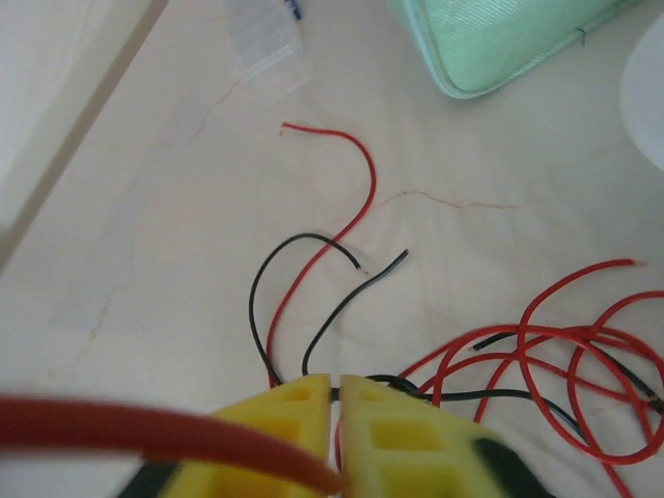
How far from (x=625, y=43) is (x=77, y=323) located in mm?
465

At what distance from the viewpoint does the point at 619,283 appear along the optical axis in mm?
197

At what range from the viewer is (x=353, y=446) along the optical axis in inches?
2.43

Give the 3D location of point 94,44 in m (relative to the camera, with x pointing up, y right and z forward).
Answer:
(0.260, -0.298, 0.512)

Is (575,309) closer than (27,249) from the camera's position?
Yes

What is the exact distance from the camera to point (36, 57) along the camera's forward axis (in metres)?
0.472

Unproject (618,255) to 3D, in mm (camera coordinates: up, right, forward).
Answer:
(-3, 144, 201)

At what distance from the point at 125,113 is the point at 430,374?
0.428 meters

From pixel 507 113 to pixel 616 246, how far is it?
10.1 cm

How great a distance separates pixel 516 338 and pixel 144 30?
0.560 m

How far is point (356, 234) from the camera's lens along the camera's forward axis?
271 mm

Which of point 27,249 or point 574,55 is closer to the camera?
point 574,55

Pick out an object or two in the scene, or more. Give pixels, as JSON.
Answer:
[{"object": "black cable", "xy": [251, 302]}]

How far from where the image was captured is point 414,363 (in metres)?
0.228

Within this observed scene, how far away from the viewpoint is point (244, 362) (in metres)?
0.278

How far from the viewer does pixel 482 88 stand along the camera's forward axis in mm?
247

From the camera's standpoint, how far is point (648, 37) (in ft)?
0.416

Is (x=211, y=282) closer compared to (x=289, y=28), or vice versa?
(x=211, y=282)
